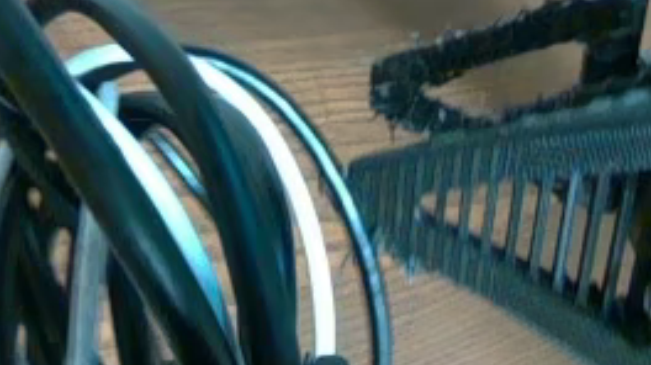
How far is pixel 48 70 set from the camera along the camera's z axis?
0.260ft

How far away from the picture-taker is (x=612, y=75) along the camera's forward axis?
22.9 centimetres

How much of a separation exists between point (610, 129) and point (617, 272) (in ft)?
0.101

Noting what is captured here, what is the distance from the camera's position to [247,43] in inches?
16.08

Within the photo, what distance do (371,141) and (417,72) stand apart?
0.681 ft

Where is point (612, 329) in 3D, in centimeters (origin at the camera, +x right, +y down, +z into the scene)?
(5.5, 2.8, 16.2)

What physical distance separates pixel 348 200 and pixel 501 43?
8.6 cm

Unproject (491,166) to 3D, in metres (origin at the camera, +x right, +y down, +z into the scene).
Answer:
(0.032, -0.003, 0.158)

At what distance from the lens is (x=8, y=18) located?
0.078 metres

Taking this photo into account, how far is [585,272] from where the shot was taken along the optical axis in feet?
0.534

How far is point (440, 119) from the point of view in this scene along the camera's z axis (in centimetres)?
23.9

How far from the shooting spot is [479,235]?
16.8 cm

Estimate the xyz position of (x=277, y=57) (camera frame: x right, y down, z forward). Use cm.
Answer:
(-2.6, -6.6, 41.8)

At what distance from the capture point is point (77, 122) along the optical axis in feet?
0.260

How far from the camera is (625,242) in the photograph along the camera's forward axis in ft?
0.542
